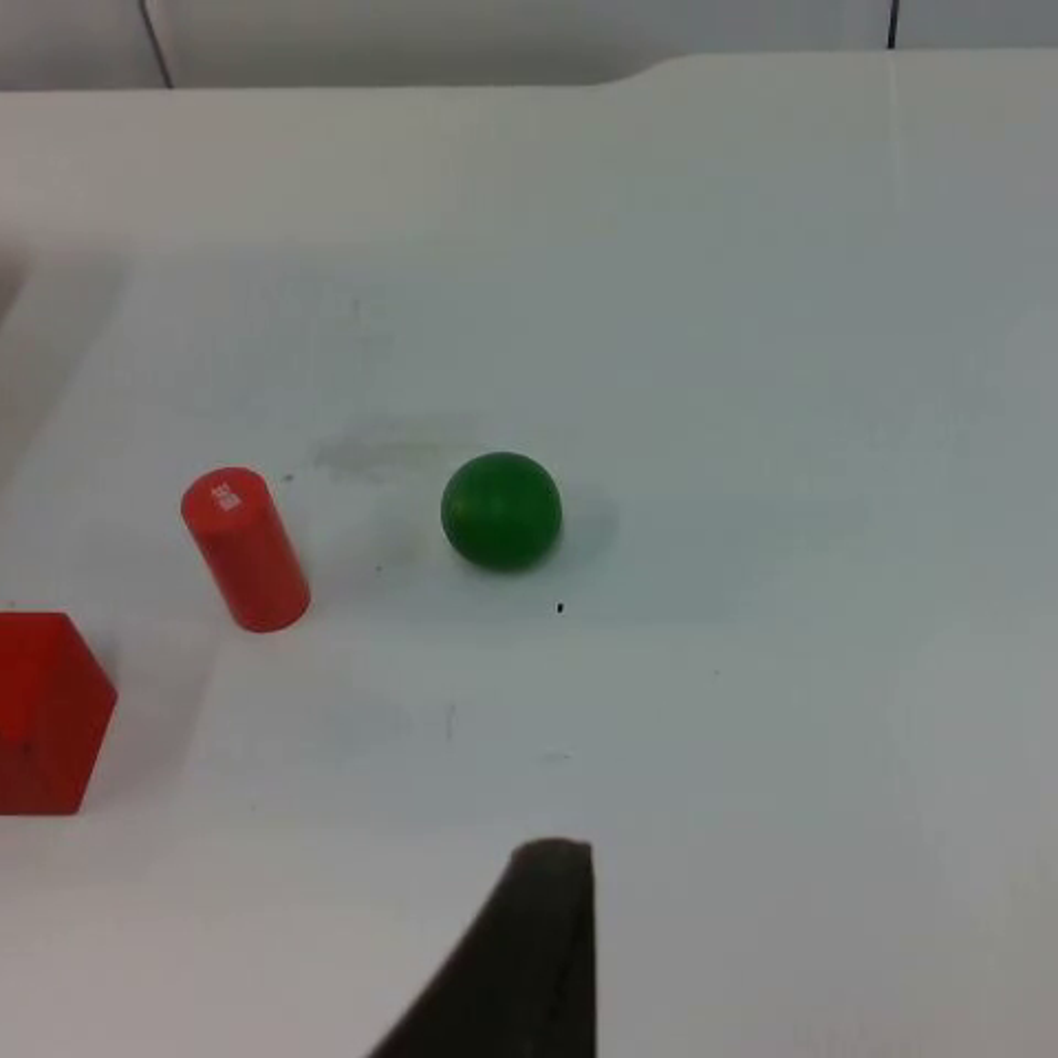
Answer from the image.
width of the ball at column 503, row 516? approximately 42 mm
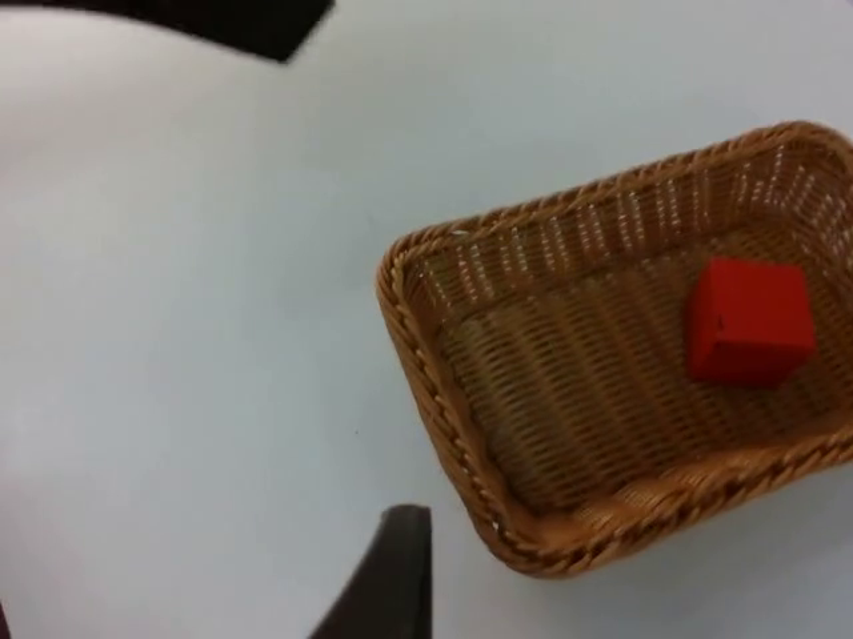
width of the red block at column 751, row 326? approximately 64 mm
